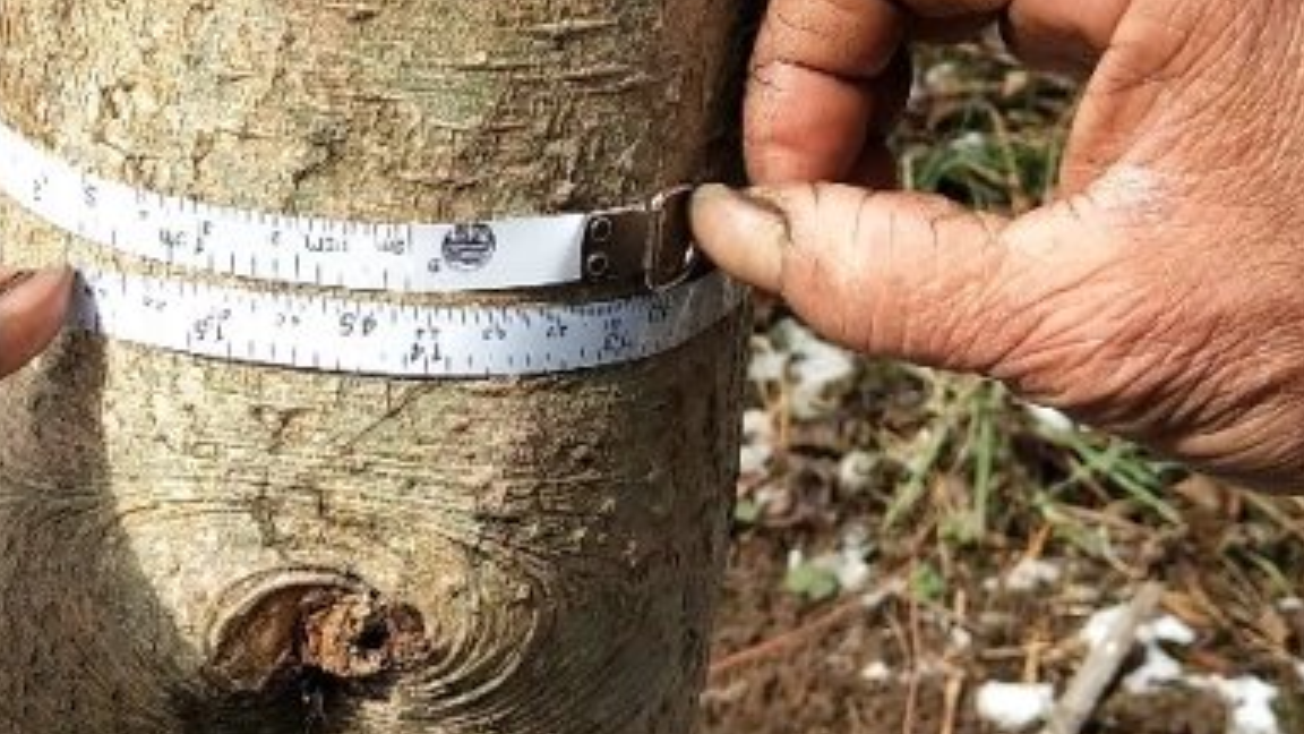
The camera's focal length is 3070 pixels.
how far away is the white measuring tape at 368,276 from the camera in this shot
49.0 centimeters

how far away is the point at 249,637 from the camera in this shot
51.6 centimeters

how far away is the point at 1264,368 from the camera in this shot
50.3 centimeters

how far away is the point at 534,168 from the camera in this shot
48.4 centimeters

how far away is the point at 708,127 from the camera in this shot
50.3 centimeters

